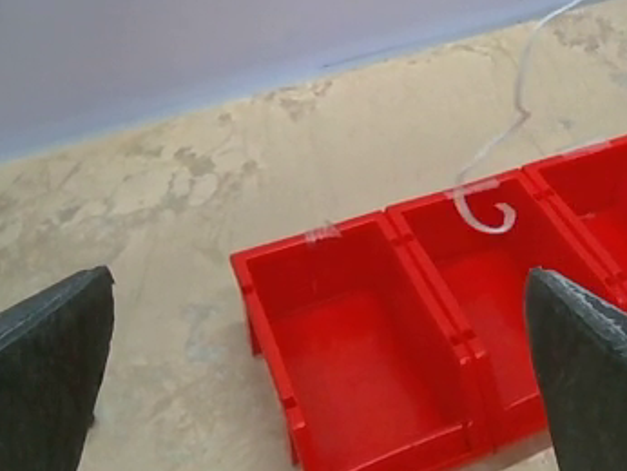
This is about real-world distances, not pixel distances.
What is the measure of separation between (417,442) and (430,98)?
0.408 metres

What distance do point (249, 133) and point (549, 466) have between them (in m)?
0.413

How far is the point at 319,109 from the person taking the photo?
73.5 cm

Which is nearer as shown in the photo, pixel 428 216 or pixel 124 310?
pixel 428 216

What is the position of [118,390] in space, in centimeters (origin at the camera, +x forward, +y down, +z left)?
(53.3, 11.1, 14.0)

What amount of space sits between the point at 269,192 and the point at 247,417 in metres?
0.221

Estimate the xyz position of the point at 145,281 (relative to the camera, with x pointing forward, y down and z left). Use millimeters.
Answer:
(596, 37, 137)

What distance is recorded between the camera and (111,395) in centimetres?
53.0

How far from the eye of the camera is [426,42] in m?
0.815

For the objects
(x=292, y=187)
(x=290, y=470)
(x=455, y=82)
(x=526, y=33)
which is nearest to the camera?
(x=290, y=470)

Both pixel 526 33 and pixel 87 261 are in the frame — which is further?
pixel 526 33

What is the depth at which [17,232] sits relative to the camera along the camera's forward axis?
63.7cm

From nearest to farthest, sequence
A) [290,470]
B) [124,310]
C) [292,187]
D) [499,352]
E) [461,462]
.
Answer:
[461,462]
[290,470]
[499,352]
[124,310]
[292,187]

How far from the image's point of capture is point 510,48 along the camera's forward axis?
0.801 m

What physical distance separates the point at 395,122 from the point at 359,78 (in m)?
0.083

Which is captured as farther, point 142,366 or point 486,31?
point 486,31

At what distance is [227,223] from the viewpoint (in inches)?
24.99

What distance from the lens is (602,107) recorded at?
0.724 metres

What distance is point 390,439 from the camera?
0.497 metres

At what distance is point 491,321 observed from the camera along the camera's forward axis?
0.555 m

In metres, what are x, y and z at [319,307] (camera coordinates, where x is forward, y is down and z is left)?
(0.569, 0.056, -0.006)

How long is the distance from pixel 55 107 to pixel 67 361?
0.648m

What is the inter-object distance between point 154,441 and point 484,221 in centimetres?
29.6
